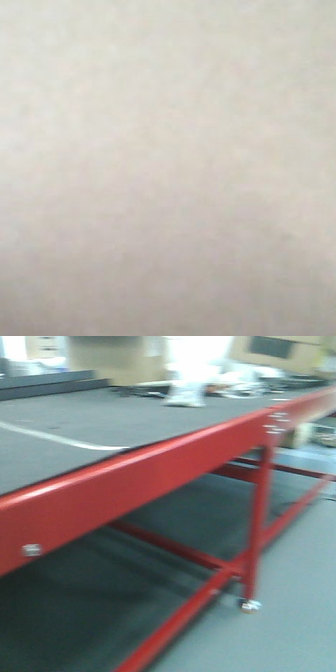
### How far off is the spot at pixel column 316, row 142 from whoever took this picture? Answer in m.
approximately 0.087m

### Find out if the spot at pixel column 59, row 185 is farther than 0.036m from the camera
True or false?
true

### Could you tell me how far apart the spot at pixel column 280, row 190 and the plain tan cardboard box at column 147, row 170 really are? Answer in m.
approximately 0.016m

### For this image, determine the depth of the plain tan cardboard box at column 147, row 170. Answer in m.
approximately 0.085m

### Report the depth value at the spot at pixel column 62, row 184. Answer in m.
approximately 0.084m

